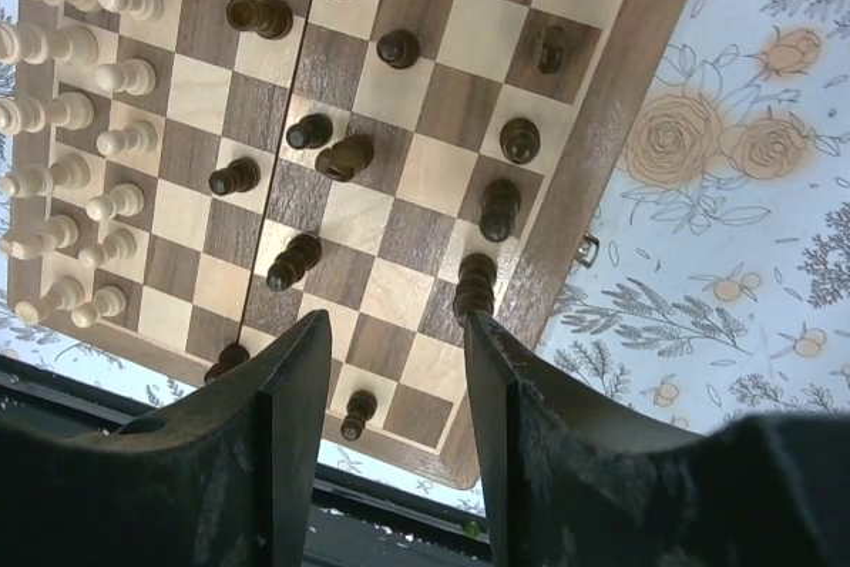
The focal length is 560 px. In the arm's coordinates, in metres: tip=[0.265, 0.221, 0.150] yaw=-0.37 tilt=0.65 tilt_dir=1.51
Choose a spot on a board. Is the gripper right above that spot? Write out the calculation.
Board: pixel (396, 230)
Going straight down, the gripper lands at: (452, 233)
Offset right in the image ≈ -0.026 m
Offset up in the image ≈ 0.001 m
Image right, in the arm's axes = (cos(yaw), sin(yaw)) = (cos(-0.37), sin(-0.37)) = (0.932, -0.362)
Image up, in the arm's axes = (-sin(yaw), cos(yaw)) = (0.362, 0.932)
Move = offset right · image right + offset up · image up = -0.026 · (0.932, -0.362) + 0.001 · (0.362, 0.932) = (-0.024, 0.010) m
Goal = tip + move = (0.265, 0.221) + (-0.024, 0.010) = (0.241, 0.231) m
Length of the move = √((-0.024)² + 0.010²) = 0.026 m
Lined up (within 0.02 m)? 0.026 ≥ 0.02, so no
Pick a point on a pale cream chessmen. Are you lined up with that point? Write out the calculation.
Pale cream chessmen: pixel (67, 294)
Going straight down, the gripper lands at: (452, 233)
Offset right in the image ≈ -0.208 m
Offset up in the image ≈ -0.039 m
Image right, in the arm's axes = (cos(yaw), sin(yaw)) = (cos(-0.37), sin(-0.37)) = (0.932, -0.362)
Image up, in the arm's axes = (-sin(yaw), cos(yaw)) = (0.362, 0.932)
Move = offset right · image right + offset up · image up = -0.208 · (0.932, -0.362) + (-0.039) · (0.362, 0.932) = (-0.208, 0.039) m
Goal = tip + move = (0.265, 0.221) + (-0.208, 0.039) = (0.057, 0.260) m
Length of the move = √((-0.208)² + 0.039²) = 0.212 m
Lined up (within 0.02 m)? 0.212 ≥ 0.02, so no
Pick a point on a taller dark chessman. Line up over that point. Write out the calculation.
Taller dark chessman: pixel (301, 255)
Going straight down, the gripper lands at: (452, 233)
Offset right in the image ≈ -0.066 m
Offset up in the image ≈ -0.009 m
Image right, in the arm's axes = (cos(yaw), sin(yaw)) = (cos(-0.37), sin(-0.37)) = (0.932, -0.362)
Image up, in the arm's axes = (-sin(yaw), cos(yaw)) = (0.362, 0.932)
Move = offset right · image right + offset up · image up = -0.066 · (0.932, -0.362) + (-0.009) · (0.362, 0.932) = (-0.065, 0.016) m
Goal = tip + move = (0.265, 0.221) + (-0.065, 0.016) = (0.200, 0.237) m
Length of the move = √((-0.065)² + 0.016²) = 0.067 m
Already lined up (within 0.02 m)? 0.067 ≥ 0.02, so no
